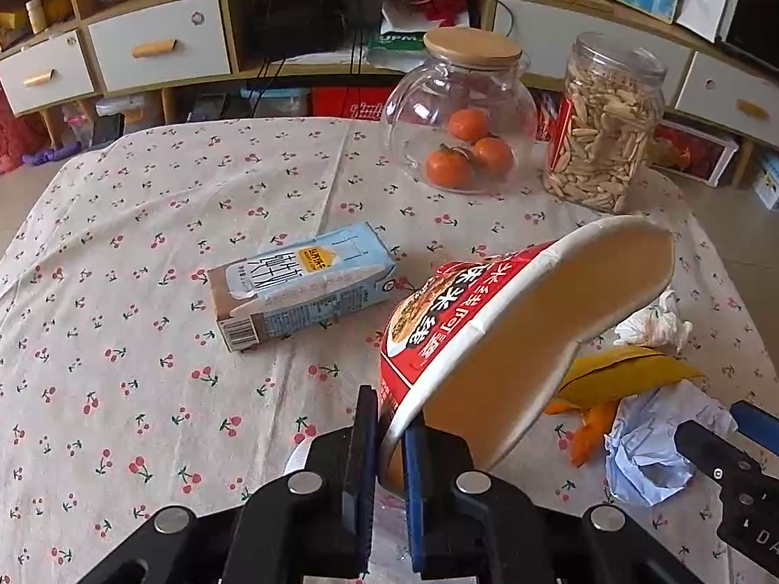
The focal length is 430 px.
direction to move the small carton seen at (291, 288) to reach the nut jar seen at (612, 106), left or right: right
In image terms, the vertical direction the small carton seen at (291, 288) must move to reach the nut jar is up.
